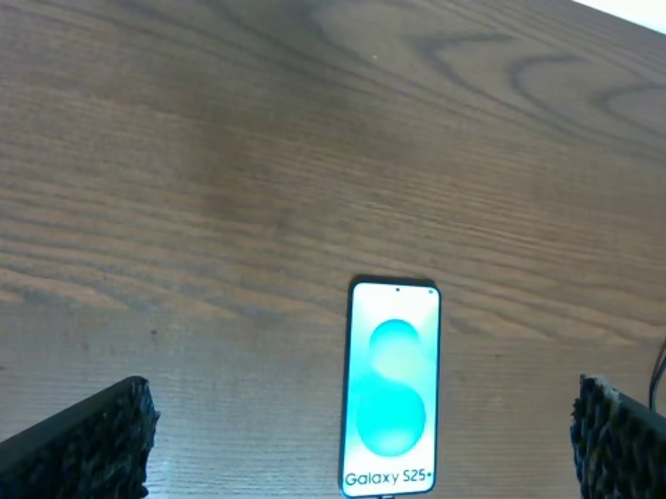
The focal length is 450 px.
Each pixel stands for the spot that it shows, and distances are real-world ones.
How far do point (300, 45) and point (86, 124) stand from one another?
6.57 inches

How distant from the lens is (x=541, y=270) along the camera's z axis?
39.3cm

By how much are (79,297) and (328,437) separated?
0.193 meters

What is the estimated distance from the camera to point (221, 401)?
31.6 centimetres

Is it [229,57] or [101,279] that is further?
[229,57]

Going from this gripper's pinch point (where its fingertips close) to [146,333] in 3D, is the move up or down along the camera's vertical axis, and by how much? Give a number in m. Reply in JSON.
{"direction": "down", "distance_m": 0.022}

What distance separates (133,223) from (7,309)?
0.089 meters

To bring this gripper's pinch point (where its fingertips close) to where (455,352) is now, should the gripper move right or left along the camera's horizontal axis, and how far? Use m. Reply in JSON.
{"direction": "right", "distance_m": 0.094}

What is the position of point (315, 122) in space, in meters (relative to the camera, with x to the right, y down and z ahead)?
(-0.013, -0.100, 0.359)

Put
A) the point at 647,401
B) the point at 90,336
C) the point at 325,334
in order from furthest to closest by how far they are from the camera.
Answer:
the point at 647,401 > the point at 325,334 > the point at 90,336

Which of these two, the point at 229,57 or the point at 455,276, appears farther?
the point at 455,276

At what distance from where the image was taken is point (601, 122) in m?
0.434

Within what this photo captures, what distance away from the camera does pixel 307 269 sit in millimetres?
342

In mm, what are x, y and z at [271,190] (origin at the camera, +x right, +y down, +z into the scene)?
(-45, -44, 343)

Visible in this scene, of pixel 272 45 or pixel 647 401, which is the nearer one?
pixel 272 45

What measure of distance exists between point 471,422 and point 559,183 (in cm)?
23.5

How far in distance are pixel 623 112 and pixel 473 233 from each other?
0.760 ft

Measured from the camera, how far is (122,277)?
312 mm

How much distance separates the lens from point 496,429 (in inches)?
14.27

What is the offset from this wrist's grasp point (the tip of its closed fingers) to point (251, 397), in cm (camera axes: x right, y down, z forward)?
(-6.4, 7.0, 22.6)

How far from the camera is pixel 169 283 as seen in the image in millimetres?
318

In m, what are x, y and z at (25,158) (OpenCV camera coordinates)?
(-0.198, -0.059, 0.308)

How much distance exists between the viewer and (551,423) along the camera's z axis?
37.6 cm

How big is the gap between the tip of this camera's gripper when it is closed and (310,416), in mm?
250

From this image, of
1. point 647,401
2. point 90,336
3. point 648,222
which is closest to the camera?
point 90,336

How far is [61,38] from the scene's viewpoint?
0.322m

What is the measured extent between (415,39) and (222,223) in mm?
233
